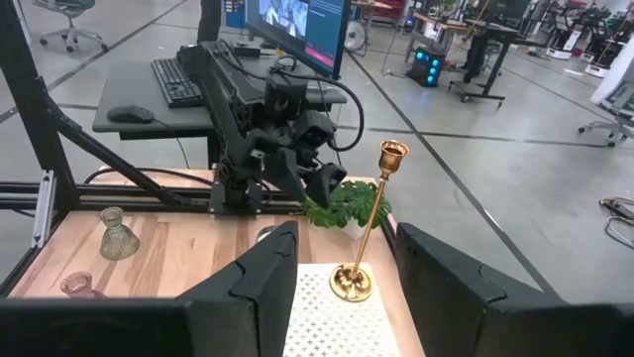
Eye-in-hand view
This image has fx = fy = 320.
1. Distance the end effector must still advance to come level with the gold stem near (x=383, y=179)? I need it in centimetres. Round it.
25 cm.
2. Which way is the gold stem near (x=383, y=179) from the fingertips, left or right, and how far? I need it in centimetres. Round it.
7 cm to the right, roughly.
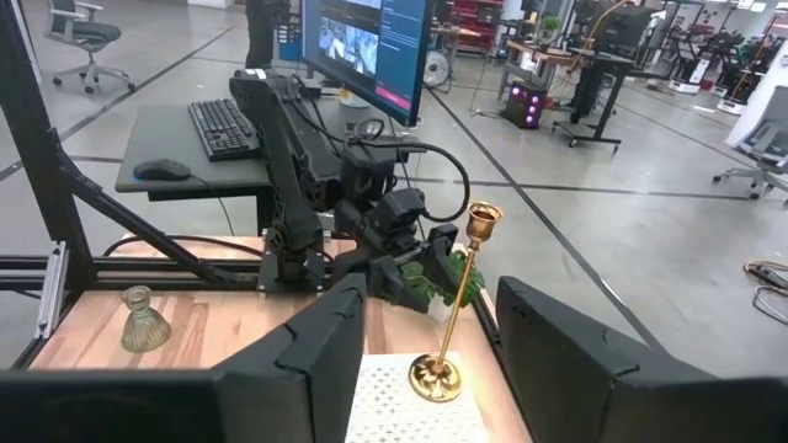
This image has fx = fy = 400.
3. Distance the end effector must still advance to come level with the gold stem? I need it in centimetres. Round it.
25 cm.
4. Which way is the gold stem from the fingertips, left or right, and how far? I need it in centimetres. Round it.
6 cm to the right, roughly.
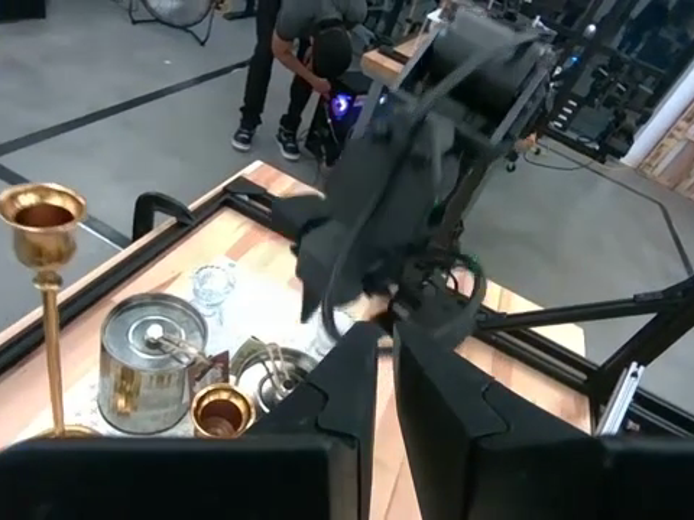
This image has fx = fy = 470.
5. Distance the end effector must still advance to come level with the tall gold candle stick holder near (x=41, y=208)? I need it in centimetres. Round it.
10 cm.
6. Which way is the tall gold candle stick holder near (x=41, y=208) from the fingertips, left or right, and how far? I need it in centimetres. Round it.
14 cm to the left, roughly.
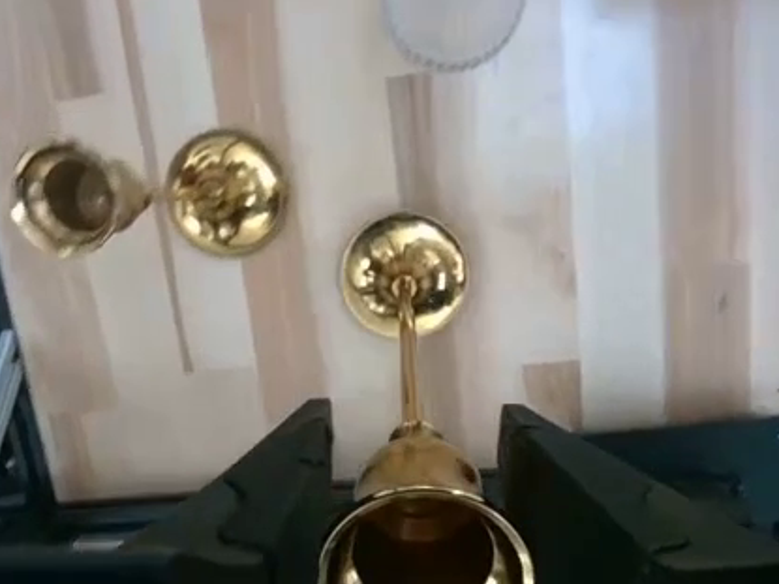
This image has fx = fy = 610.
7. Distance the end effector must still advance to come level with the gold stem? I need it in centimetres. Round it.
20 cm.
